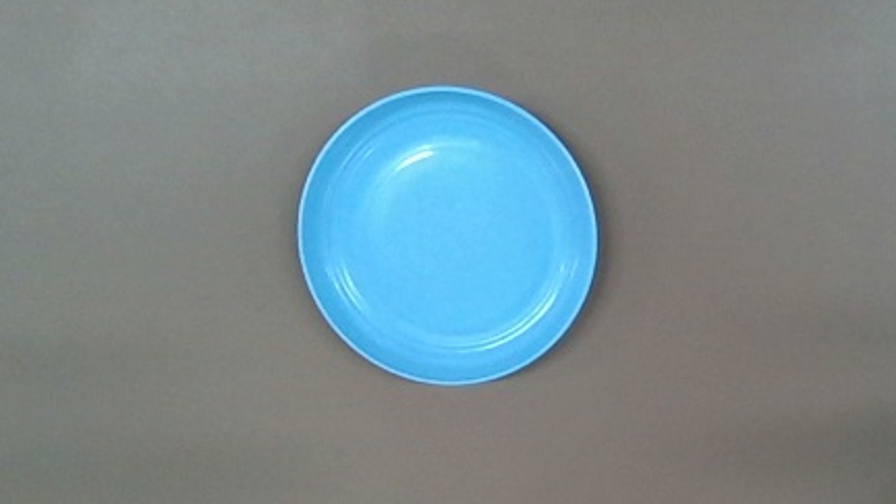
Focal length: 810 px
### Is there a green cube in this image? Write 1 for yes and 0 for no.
0

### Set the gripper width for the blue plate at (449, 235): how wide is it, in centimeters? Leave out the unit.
20

